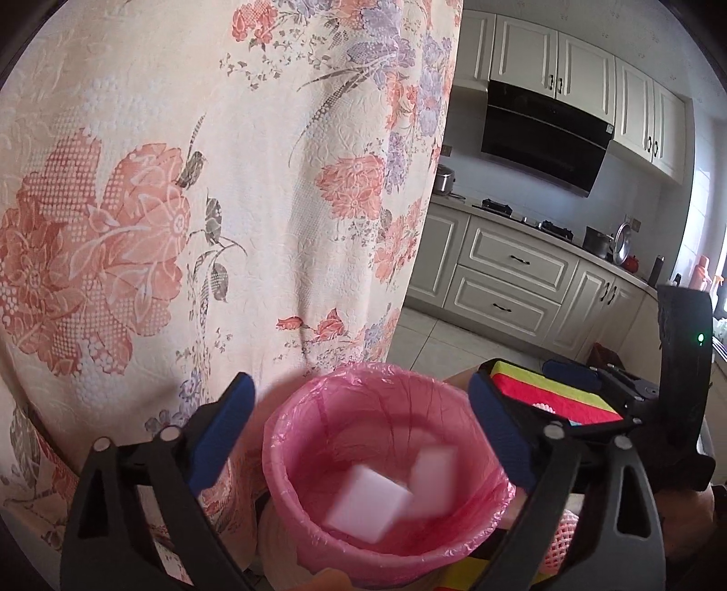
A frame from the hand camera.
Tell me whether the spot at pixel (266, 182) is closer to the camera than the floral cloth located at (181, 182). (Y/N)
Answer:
N
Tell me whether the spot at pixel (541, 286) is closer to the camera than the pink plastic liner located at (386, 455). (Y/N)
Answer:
N
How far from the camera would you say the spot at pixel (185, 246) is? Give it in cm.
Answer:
About 11.0 cm.
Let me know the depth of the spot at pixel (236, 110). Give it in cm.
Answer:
That's 13.0 cm.
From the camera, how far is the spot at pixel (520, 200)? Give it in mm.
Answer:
1768 mm or so.
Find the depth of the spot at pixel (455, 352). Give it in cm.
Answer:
It's 158.6 cm away.
